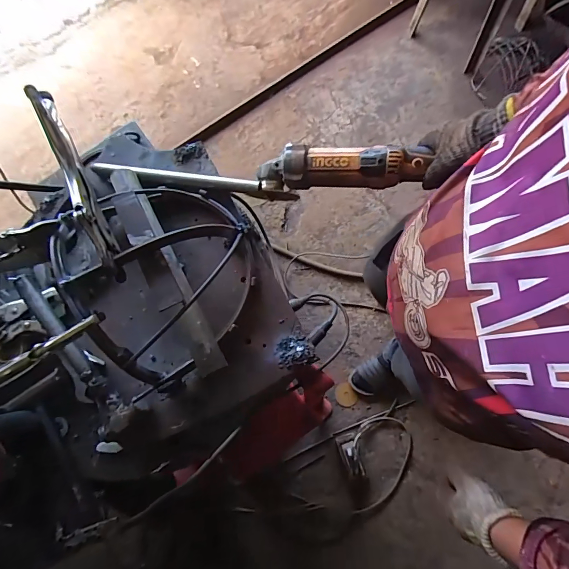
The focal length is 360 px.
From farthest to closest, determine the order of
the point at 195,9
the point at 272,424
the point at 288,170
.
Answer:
the point at 195,9
the point at 272,424
the point at 288,170

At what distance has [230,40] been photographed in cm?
161.7

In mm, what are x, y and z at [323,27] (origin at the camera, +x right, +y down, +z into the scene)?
(162, -1080, 1508)

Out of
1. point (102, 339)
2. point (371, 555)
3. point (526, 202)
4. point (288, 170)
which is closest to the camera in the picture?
point (526, 202)

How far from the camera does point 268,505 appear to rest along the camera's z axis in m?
1.154

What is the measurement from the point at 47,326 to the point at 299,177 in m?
0.419

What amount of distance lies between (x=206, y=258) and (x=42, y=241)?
18.4 cm

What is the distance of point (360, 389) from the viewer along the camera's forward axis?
1.199 metres

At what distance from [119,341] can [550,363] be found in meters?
0.454

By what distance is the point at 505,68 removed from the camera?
1341 millimetres

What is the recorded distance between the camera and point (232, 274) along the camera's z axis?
0.462 m

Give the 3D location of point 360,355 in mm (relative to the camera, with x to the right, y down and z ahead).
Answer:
(262, 244, 1233)

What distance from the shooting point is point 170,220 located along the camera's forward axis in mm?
488

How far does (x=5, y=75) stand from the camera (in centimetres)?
195.4

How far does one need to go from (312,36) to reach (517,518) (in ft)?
5.640

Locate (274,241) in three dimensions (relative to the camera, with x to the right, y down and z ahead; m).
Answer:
(-0.038, -0.159, 1.339)

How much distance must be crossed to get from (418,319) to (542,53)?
1.585m

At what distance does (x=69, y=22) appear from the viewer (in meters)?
1.967

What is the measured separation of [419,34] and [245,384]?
1654 mm

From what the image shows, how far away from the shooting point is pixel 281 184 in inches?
24.33

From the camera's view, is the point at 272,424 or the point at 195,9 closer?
the point at 272,424

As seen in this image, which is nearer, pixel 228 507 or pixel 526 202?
pixel 526 202

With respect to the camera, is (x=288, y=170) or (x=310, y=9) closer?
(x=288, y=170)
